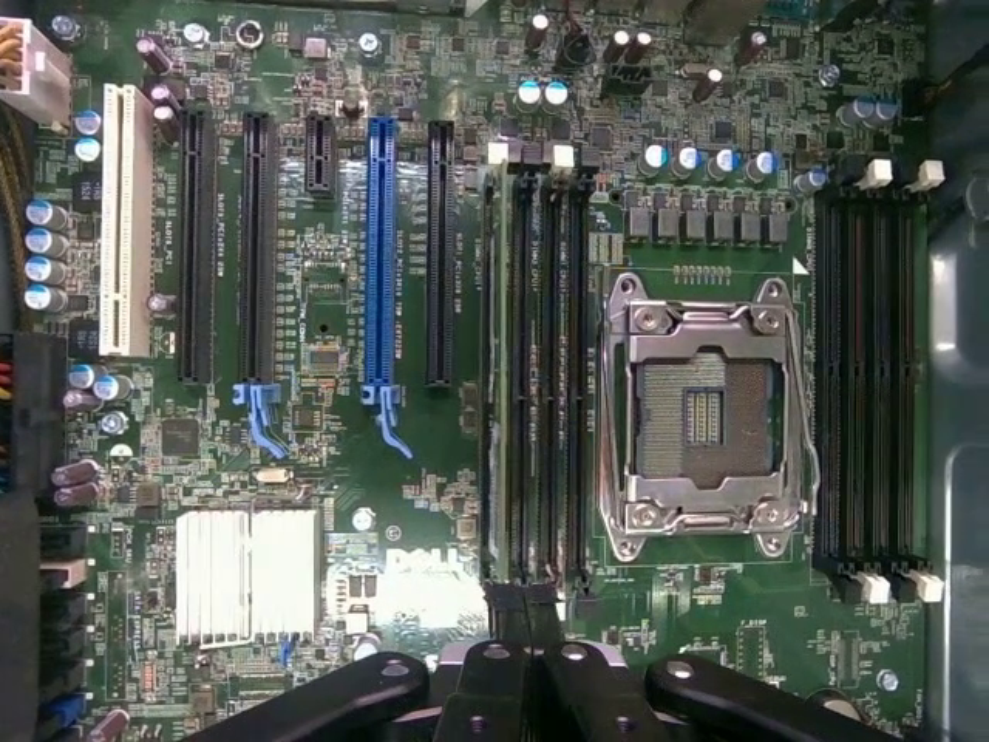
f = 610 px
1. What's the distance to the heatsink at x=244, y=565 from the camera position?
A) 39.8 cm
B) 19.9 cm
B) 19.9 cm
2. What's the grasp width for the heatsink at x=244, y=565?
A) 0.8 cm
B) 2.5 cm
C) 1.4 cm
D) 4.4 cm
D) 4.4 cm
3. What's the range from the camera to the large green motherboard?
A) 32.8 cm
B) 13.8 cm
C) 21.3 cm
C) 21.3 cm
